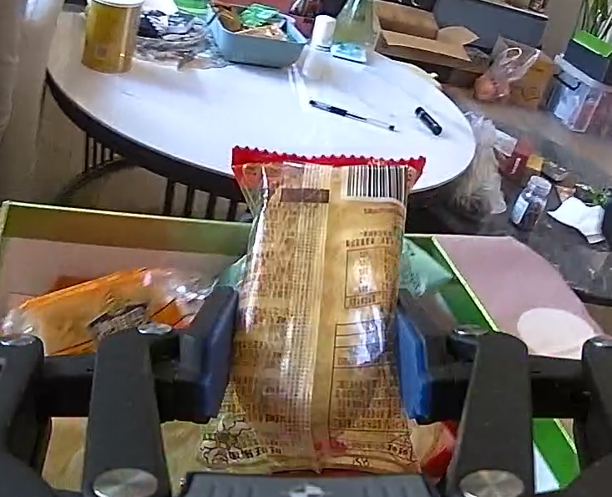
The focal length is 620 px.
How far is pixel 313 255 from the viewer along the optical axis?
5.69 inches

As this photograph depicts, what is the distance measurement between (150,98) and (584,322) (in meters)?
0.658

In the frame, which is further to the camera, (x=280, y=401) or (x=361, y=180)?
(x=361, y=180)

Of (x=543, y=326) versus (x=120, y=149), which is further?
(x=120, y=149)

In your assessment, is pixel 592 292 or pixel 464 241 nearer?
pixel 464 241

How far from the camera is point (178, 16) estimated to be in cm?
109.2

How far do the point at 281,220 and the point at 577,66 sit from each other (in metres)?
2.936

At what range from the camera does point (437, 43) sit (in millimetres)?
2390

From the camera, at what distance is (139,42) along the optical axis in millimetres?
976

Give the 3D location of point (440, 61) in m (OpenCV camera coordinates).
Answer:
(0.535, -0.730, 2.356)

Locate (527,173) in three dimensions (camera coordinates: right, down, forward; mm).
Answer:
(423, -136, 1140)

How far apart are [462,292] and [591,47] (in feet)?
8.841

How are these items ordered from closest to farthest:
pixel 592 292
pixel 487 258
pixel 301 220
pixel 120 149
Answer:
1. pixel 301 220
2. pixel 487 258
3. pixel 120 149
4. pixel 592 292

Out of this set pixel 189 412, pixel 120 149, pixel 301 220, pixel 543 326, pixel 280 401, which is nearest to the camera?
pixel 189 412

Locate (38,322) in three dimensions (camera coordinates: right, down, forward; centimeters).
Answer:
(-10.6, 3.2, 23.4)

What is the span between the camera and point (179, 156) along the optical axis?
0.763 meters

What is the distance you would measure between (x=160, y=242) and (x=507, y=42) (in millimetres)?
2691

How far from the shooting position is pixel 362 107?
105.8cm

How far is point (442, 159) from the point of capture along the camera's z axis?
38.05 inches

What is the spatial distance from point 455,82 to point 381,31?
477mm

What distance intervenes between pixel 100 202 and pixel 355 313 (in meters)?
1.314

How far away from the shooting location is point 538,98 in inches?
108.61

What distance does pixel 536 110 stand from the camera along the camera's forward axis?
2769 millimetres
